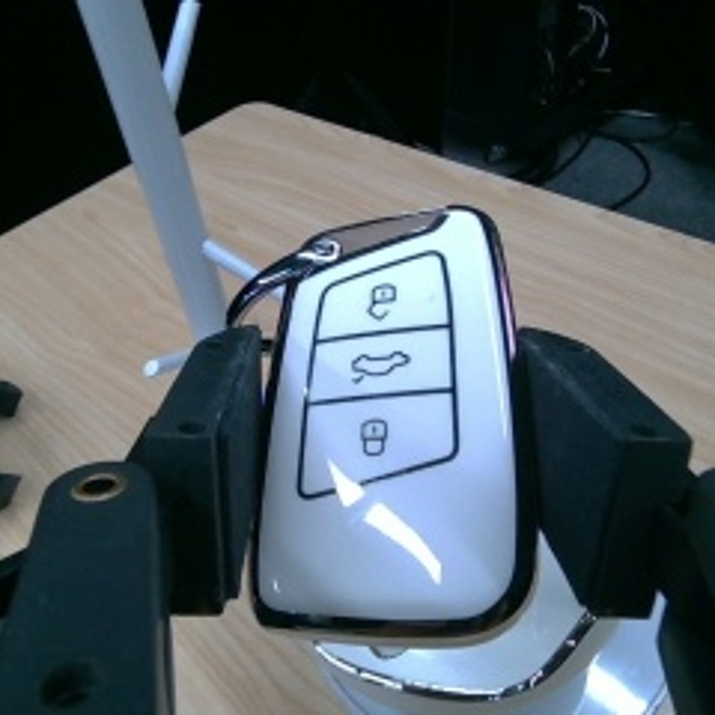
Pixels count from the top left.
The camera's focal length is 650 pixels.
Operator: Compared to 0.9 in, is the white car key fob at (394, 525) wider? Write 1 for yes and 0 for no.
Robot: 1
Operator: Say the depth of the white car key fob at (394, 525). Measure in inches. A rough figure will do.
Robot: ~4 in
